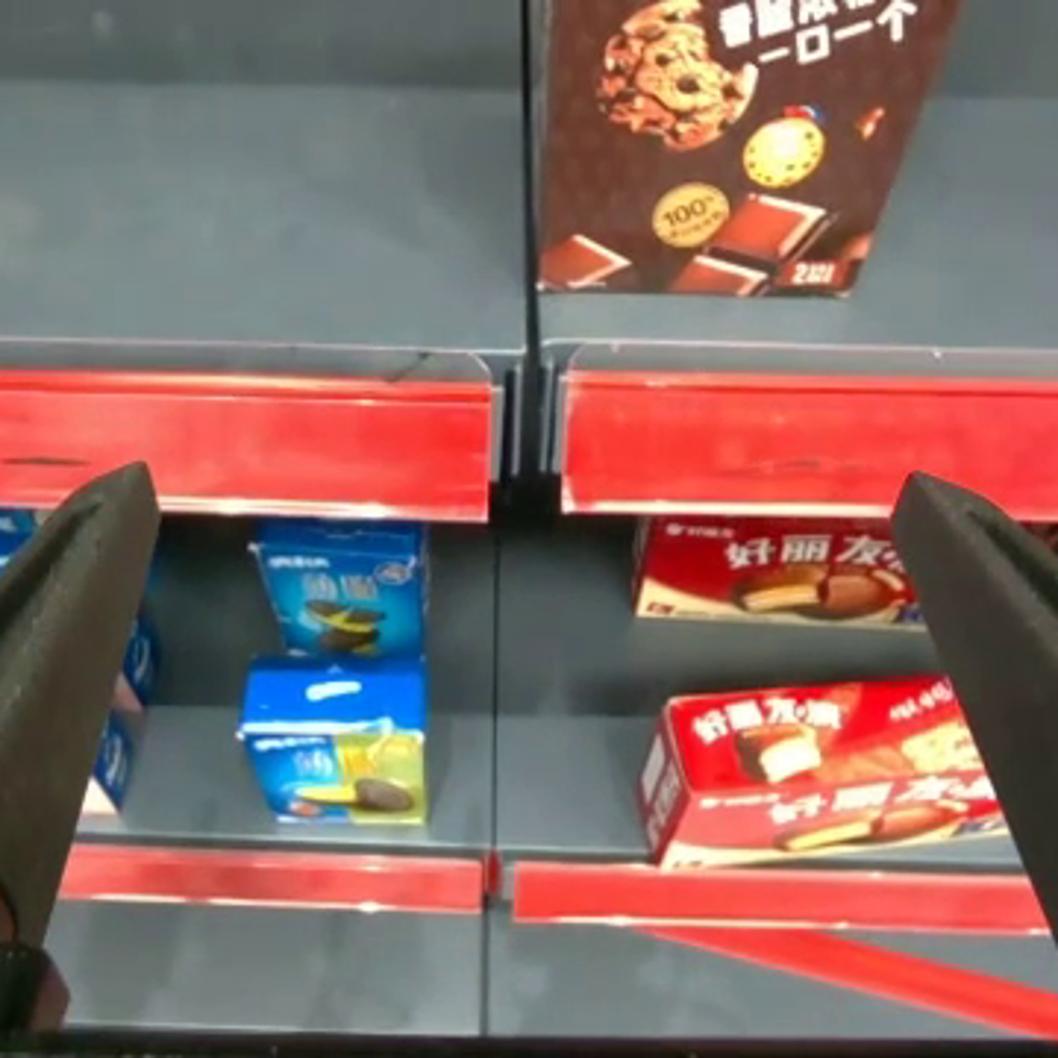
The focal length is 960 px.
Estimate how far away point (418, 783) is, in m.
0.575
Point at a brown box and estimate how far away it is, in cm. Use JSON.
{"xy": [733, 104], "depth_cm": 23.3}
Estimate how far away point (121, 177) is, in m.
0.321
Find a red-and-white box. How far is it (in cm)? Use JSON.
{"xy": [836, 765], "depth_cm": 53.0}
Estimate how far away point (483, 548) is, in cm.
74.9
